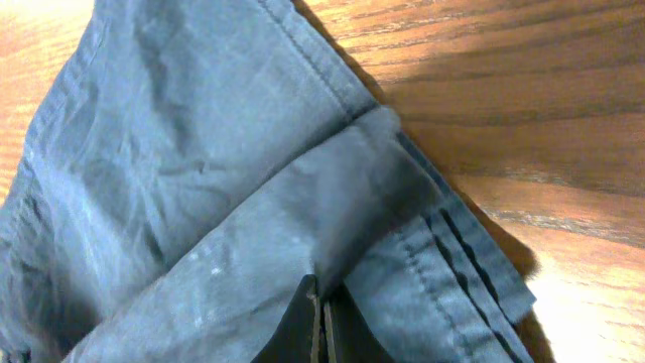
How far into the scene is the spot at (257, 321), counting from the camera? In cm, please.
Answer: 16.4
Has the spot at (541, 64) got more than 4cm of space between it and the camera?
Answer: yes
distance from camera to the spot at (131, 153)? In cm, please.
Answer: 21.0
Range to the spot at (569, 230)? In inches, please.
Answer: 4.2
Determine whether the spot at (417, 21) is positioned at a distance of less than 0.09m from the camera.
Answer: no
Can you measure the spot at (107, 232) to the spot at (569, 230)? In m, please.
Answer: 0.261
